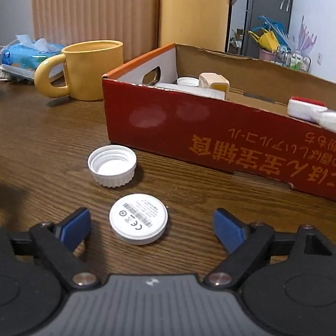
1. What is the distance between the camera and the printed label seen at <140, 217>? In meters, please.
Approximately 0.15 meters
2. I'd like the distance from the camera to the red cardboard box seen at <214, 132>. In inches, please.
Approximately 7 inches
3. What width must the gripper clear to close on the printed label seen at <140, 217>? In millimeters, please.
Approximately 30 millimeters
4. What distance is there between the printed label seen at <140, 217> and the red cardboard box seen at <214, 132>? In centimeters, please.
Approximately 9 centimeters
